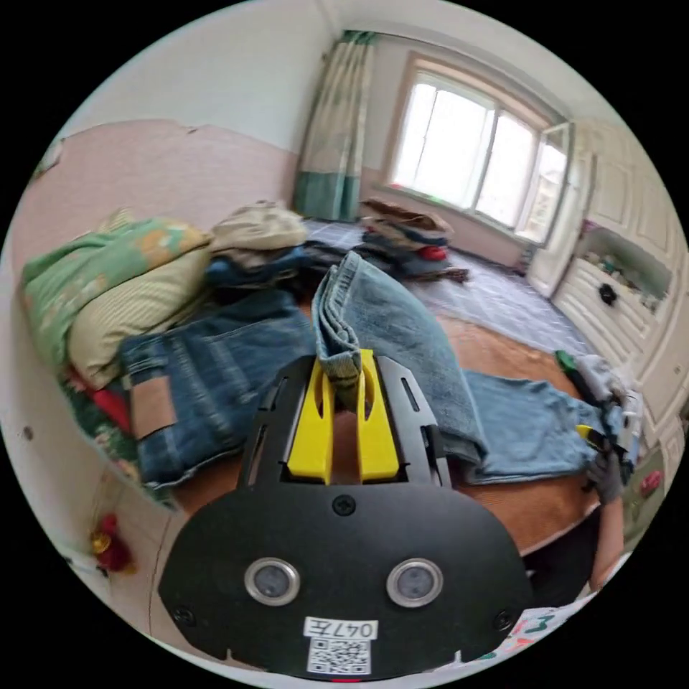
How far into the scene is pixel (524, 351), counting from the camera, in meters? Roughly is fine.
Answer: about 0.75 m
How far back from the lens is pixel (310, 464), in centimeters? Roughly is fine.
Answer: about 6 cm
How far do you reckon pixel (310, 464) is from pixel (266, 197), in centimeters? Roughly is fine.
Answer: about 211 cm
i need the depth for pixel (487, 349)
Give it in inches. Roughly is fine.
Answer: about 27 in
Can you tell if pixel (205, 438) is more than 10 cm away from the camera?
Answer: yes
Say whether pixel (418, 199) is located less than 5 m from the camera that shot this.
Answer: yes
